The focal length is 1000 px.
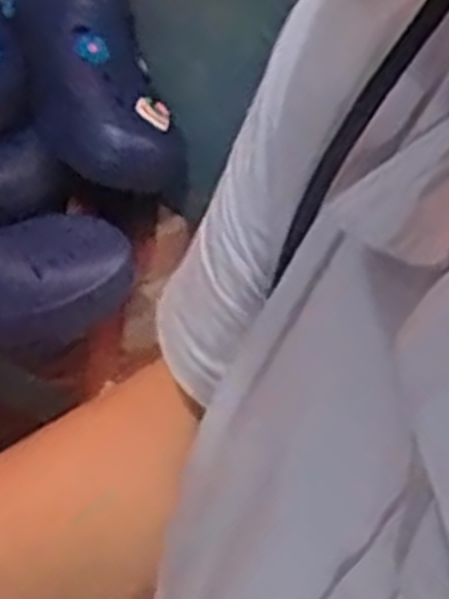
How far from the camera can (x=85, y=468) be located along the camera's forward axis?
1.360 ft

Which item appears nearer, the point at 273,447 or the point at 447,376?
the point at 447,376

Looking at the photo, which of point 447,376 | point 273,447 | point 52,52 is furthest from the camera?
point 52,52

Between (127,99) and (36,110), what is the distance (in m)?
0.073

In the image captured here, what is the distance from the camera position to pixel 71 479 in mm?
409

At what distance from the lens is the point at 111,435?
429mm

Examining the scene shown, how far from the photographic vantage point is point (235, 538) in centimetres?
26.7

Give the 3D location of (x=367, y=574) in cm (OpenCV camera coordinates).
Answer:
(3.2, 6.1, 23.2)

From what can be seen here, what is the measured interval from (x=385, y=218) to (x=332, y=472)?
2.52 inches

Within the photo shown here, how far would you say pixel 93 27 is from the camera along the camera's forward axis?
2.552 ft

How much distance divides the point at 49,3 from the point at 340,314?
1.952ft

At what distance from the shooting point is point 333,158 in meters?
0.251

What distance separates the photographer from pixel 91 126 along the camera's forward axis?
791mm

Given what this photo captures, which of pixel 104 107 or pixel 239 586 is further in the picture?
pixel 104 107

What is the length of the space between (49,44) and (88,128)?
0.072 m

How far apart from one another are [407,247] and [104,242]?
0.495 meters

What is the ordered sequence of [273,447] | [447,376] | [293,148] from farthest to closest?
[293,148] → [273,447] → [447,376]

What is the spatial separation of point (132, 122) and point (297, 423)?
584 millimetres

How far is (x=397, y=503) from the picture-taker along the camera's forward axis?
228 mm

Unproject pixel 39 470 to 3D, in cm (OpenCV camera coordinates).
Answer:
(-7.6, 6.9, 41.5)

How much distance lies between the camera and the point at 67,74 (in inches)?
30.56

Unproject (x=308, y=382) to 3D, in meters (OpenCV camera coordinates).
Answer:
(0.021, 0.020, 0.253)

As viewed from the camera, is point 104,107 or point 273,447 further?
point 104,107
